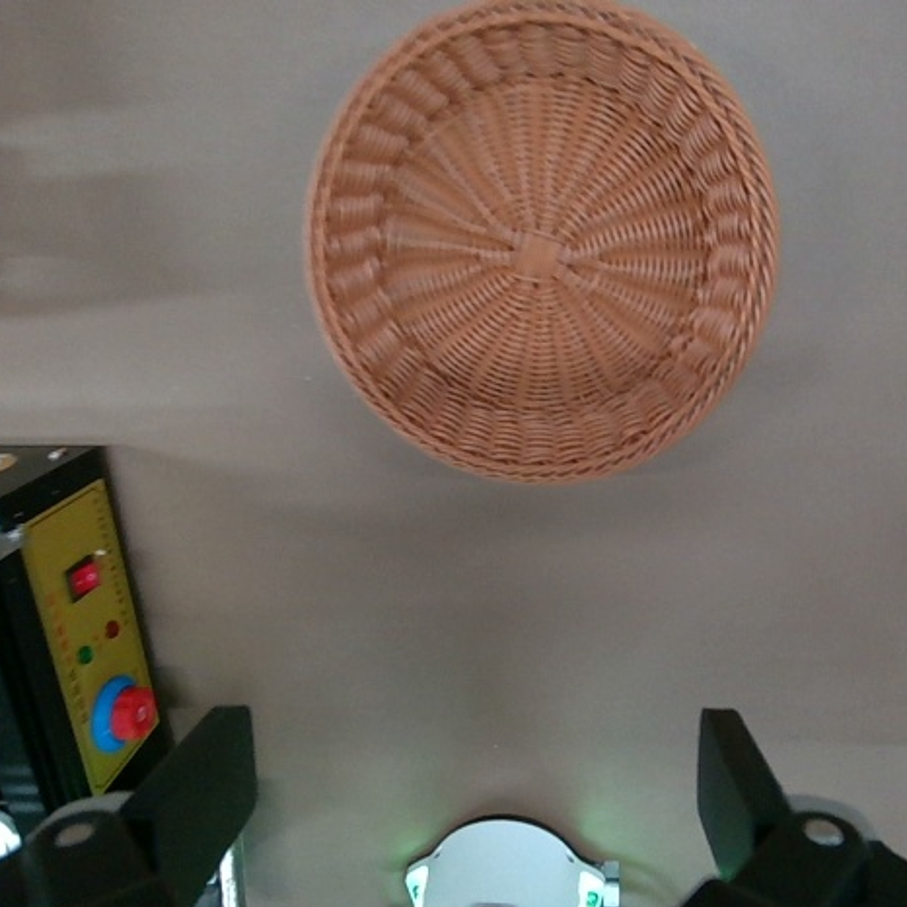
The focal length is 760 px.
What planar move lines the claw up with the round reddish-brown wicker basket seen at <545, 236>, no forward motion? Right 0.019 m, up 0.154 m.
From the fingertips, how far forward (along the gripper axis) is the round reddish-brown wicker basket seen at <545, 236>? 0.369 m.
